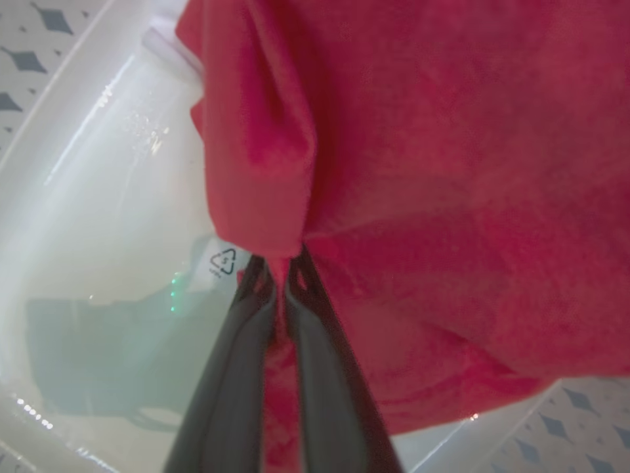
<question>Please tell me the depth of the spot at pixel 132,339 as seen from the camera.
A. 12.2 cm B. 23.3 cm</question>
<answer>A. 12.2 cm</answer>
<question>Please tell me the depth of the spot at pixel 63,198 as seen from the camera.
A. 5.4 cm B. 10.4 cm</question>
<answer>B. 10.4 cm</answer>
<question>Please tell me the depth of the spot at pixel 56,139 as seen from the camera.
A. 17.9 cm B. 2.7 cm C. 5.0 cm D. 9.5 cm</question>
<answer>D. 9.5 cm</answer>
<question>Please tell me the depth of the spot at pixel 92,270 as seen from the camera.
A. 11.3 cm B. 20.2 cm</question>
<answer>A. 11.3 cm</answer>
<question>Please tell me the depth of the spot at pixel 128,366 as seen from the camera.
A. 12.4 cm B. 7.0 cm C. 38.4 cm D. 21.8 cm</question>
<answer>A. 12.4 cm</answer>
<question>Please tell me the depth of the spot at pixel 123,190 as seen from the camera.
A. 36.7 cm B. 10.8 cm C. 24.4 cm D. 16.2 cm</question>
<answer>B. 10.8 cm</answer>
